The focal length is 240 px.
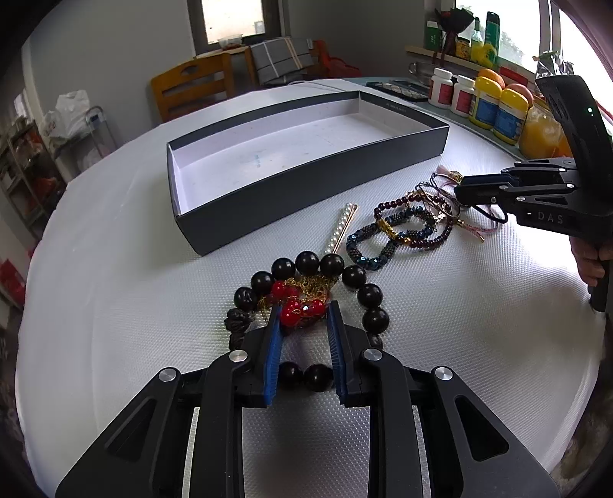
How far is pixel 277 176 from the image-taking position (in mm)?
149

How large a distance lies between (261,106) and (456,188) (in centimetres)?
39.2

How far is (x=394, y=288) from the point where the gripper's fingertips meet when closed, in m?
0.056

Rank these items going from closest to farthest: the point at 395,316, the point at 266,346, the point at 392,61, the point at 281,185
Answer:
the point at 266,346
the point at 395,316
the point at 281,185
the point at 392,61

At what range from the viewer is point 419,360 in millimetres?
107

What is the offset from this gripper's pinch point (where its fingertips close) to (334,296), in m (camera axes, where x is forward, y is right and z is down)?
(0.006, 0.017, -0.009)

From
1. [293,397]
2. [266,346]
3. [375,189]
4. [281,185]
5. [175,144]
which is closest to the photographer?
[266,346]

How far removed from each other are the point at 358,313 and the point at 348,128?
0.253 metres

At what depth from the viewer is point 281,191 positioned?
160 mm

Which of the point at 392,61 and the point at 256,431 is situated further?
the point at 392,61

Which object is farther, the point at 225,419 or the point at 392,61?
the point at 392,61

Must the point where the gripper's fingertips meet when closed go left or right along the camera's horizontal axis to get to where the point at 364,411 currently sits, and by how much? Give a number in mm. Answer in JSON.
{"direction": "right", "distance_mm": 28}

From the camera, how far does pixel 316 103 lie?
28.8cm

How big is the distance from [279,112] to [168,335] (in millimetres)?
286

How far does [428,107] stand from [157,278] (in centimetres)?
54.3

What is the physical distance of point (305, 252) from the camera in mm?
139

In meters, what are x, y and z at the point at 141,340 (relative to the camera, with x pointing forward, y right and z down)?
(0.121, -0.110, 0.059)

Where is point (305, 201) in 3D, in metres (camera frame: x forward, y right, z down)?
(0.181, 0.000, -0.040)

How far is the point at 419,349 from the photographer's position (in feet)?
0.366

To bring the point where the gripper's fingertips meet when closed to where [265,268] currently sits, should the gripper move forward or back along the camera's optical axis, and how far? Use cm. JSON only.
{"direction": "forward", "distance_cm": 2.2}

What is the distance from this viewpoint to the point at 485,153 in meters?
0.256

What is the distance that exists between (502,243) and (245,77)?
1.247m

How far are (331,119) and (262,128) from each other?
105mm

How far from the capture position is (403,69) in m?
0.784

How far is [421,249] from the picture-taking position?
0.506 ft

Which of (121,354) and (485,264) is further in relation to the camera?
(485,264)

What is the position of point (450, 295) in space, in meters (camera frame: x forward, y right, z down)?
(0.129, 0.092, 0.027)
